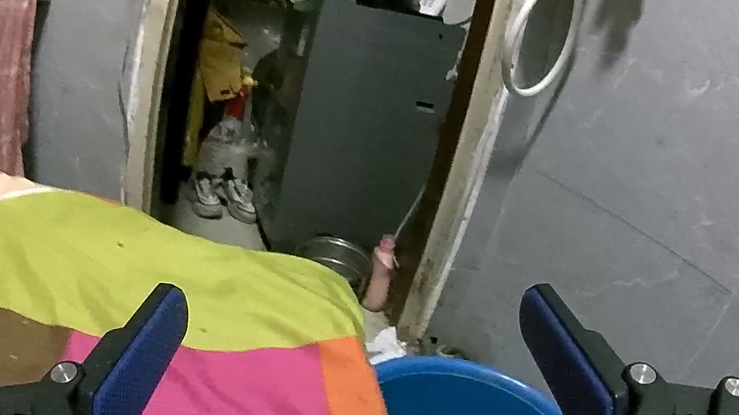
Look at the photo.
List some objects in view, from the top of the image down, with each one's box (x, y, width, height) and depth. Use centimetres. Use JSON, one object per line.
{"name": "sneaker", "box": [219, 168, 38, 56], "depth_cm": 150.9}
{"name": "sneaker", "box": [192, 171, 32, 48], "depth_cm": 145.7}
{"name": "pink plastic bottle", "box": [362, 235, 33, 78], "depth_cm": 112.0}
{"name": "metal basin", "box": [294, 235, 77, 63], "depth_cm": 113.9}

